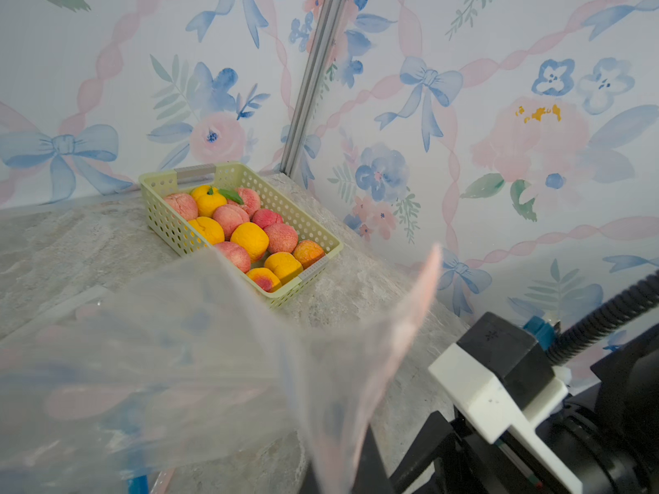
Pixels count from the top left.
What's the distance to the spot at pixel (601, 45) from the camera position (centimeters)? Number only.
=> 42.6
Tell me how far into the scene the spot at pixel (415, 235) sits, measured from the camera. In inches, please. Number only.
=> 27.7
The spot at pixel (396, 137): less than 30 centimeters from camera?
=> No.
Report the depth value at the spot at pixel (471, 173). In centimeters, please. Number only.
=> 58.9
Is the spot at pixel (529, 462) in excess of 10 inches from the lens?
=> No.
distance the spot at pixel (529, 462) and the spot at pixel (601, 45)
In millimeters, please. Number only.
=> 602
